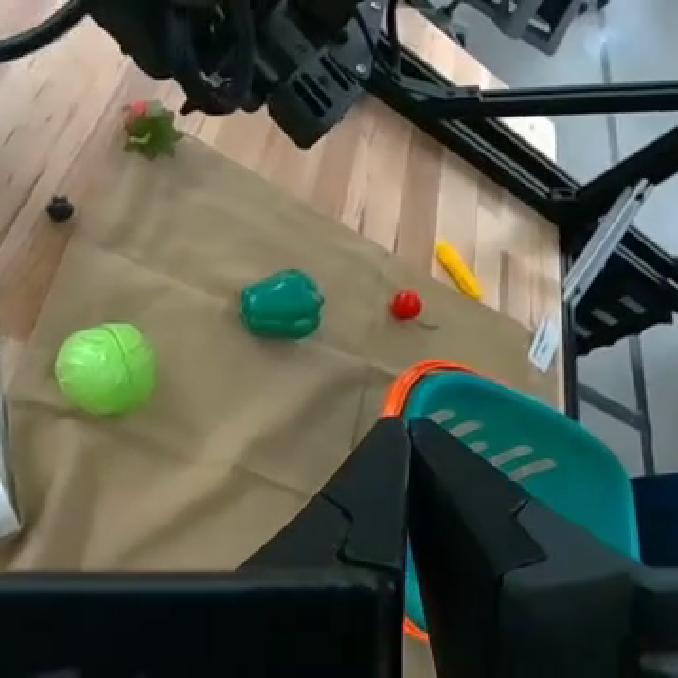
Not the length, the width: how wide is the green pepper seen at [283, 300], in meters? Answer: 0.054 meters
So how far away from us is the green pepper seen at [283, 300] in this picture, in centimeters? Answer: 40.6 centimeters
